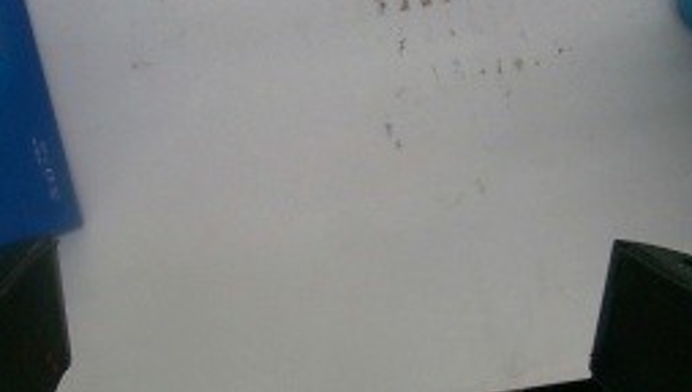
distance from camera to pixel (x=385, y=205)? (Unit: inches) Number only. 13.3
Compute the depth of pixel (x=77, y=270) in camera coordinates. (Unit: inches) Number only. 12.9
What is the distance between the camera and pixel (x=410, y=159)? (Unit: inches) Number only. 13.2
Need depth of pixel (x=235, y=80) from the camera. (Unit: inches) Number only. 12.7
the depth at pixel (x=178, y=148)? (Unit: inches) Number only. 12.8
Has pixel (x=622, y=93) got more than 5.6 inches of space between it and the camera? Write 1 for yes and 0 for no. 1
